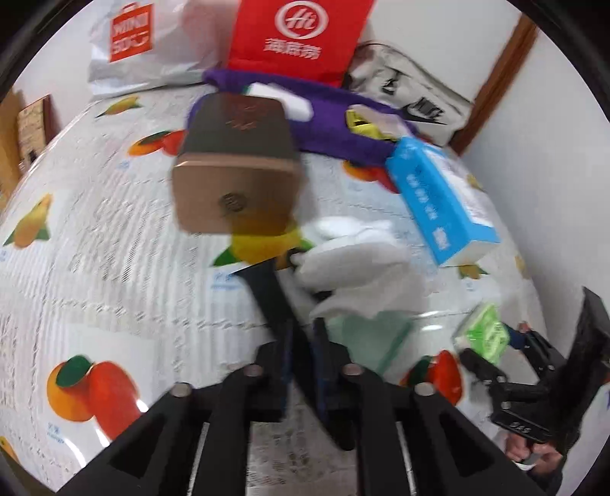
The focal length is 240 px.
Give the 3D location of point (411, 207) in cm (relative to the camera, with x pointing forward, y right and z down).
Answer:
(24.7, 12.9, -6.7)

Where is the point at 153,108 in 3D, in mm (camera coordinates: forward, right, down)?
(228, -211, -224)

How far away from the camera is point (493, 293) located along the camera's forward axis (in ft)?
0.763

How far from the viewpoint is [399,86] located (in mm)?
350

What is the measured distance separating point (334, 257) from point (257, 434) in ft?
0.365

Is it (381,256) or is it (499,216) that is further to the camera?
(499,216)

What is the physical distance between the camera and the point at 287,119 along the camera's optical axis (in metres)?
0.158

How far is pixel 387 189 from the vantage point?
0.258 m

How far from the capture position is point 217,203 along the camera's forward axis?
13.7 cm

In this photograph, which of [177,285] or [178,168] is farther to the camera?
[177,285]

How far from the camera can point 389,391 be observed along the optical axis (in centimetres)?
6.4

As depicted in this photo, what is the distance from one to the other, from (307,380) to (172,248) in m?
0.123

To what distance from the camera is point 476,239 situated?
17.3 centimetres

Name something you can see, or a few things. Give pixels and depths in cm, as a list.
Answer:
- bronze-ended dark box (236, 168): 11.8 cm
- pale green cloth (377, 335): 15.7 cm
- black strap (272, 293): 15.0 cm

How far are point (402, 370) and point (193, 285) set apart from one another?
0.513 feet

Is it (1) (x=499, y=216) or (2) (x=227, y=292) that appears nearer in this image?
(2) (x=227, y=292)

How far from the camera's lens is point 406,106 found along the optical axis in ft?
1.245

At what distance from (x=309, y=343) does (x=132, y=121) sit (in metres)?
0.335
